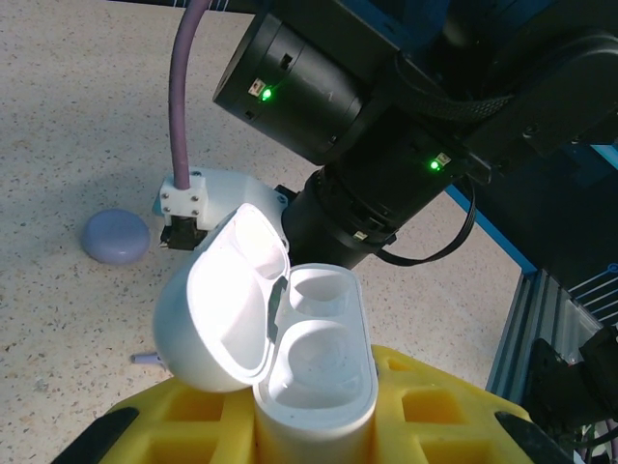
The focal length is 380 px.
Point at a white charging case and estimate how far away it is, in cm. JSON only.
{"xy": [243, 321], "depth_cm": 6.9}
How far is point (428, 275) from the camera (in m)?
0.51
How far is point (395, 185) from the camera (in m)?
0.19
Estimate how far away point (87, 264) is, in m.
0.29
